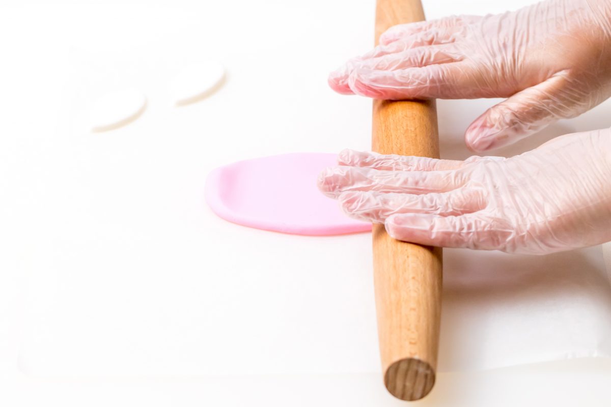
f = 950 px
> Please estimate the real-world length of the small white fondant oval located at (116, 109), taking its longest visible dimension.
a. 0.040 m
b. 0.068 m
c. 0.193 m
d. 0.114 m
a
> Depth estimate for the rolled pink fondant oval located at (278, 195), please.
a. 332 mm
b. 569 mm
b
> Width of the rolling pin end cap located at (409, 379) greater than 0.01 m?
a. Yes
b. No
a
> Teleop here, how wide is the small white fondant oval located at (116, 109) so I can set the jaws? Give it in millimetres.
24 mm.
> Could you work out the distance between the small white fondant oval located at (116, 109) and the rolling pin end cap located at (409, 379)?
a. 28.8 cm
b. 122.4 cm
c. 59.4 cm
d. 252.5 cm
a
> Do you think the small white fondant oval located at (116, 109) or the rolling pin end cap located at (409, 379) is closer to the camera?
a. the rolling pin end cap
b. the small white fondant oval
a
